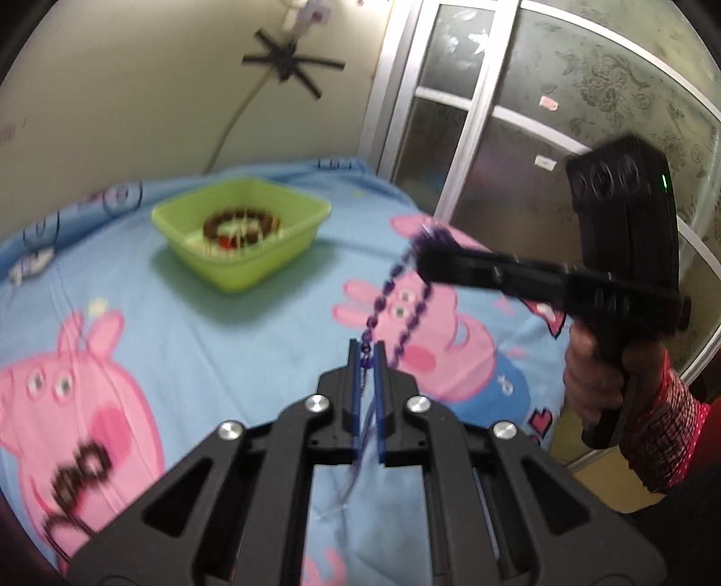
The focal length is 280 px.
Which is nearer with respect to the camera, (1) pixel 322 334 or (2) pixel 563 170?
(1) pixel 322 334

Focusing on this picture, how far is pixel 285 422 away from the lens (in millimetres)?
70

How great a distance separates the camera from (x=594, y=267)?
137mm

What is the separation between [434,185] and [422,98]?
0.703 feet

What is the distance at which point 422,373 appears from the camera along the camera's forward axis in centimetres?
22.3

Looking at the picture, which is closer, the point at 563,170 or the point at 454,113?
the point at 563,170

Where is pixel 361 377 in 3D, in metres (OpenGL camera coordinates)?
(-0.001, -0.035, -0.102)

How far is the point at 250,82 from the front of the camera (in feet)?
1.149

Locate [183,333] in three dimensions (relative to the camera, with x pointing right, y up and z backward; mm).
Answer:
(-150, -40, -194)

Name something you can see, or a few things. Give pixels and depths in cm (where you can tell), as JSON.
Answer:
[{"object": "purple bead necklace", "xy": [380, 304]}, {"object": "green basket", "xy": [180, 221], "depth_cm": 28.2}, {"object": "brown bracelet", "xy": [241, 223]}, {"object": "blue cartoon-pig sheet", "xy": [180, 343], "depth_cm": 18.7}]

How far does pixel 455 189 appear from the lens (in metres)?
0.521

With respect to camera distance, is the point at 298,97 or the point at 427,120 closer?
the point at 298,97

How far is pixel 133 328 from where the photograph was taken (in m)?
0.179

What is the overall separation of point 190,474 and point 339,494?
120 millimetres

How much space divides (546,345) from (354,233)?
0.971ft

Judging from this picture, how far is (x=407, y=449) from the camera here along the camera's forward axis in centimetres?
7.0

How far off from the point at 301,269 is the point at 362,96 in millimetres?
493

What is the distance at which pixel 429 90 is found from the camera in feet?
1.657
